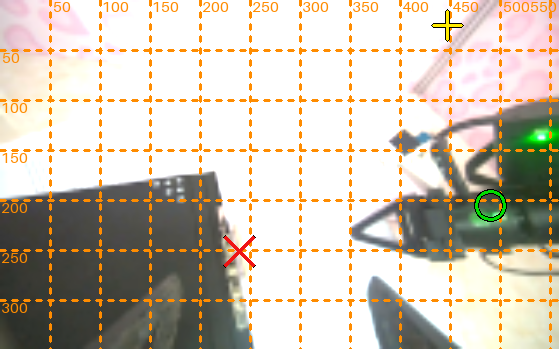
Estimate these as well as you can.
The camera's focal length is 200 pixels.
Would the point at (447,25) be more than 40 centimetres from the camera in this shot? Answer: Yes
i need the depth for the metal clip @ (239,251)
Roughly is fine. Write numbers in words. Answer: Twenty-three centimetres
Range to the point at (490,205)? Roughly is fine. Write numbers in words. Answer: Nineteen centimetres
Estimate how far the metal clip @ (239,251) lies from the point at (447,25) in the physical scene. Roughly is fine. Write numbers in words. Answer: Eighty-two centimetres
